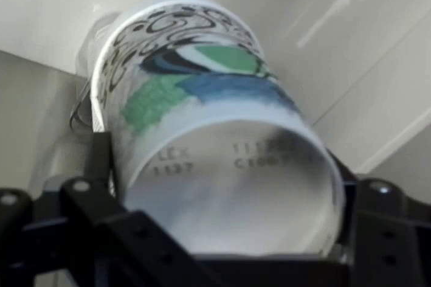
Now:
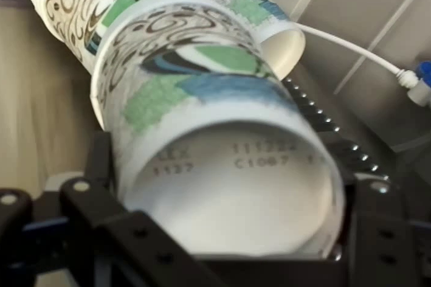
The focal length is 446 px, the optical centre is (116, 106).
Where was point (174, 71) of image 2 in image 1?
moved
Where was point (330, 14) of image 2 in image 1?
hidden
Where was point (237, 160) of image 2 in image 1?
moved
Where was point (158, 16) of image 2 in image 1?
moved
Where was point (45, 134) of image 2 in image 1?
hidden
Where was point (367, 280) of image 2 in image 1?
on the gripper
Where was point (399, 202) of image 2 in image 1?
on the gripper
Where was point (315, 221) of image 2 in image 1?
moved
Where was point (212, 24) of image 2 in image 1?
moved
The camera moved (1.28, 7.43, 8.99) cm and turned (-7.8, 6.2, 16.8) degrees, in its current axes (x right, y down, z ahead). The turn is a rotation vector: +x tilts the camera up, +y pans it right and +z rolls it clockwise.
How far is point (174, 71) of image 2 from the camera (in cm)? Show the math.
In image 1: it moved, so can't triangulate
Depth ~ 13.4 cm
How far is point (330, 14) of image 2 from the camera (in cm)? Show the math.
In image 1: hidden, so can't triangulate
Depth ~ 53.7 cm
